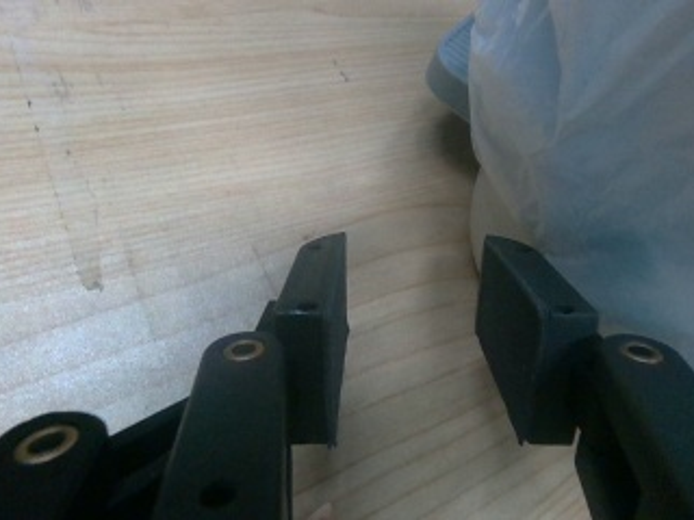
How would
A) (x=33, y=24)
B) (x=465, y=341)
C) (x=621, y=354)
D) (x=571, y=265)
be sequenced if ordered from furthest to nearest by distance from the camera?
(x=33, y=24) → (x=465, y=341) → (x=571, y=265) → (x=621, y=354)

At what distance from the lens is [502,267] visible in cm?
8.9

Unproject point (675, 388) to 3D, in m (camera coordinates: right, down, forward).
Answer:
(0.043, 0.017, 0.059)

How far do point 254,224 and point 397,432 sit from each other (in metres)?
0.068

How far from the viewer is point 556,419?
0.248 feet

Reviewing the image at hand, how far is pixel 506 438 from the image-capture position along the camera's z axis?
0.388ft

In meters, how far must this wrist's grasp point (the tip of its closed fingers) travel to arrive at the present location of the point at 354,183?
0.050

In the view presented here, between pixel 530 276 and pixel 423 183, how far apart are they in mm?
78

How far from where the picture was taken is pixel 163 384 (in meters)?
0.110

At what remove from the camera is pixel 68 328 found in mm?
112

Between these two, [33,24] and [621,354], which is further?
[33,24]

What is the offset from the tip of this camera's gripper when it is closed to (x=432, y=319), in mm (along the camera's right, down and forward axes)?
(9, 9, 18)

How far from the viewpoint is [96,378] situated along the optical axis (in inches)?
4.27

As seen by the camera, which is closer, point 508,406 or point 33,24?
point 508,406

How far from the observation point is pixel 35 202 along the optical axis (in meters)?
0.126

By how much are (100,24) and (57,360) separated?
11.6 cm

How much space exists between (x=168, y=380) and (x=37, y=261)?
4.5cm

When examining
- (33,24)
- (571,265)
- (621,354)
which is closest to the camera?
(621,354)

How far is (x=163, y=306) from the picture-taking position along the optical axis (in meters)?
0.119

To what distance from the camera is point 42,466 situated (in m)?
0.052

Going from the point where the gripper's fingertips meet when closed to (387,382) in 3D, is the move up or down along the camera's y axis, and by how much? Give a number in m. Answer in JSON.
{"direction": "down", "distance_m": 0.024}

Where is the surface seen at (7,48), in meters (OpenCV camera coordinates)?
(-0.104, -0.065, 0.149)

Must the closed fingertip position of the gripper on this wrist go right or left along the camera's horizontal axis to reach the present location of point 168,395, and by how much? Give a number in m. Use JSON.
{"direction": "left", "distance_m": 0.056}

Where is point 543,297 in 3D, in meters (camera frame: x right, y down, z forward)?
(0.032, 0.006, 0.075)

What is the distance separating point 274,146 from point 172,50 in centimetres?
5.2

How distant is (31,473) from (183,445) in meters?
0.016
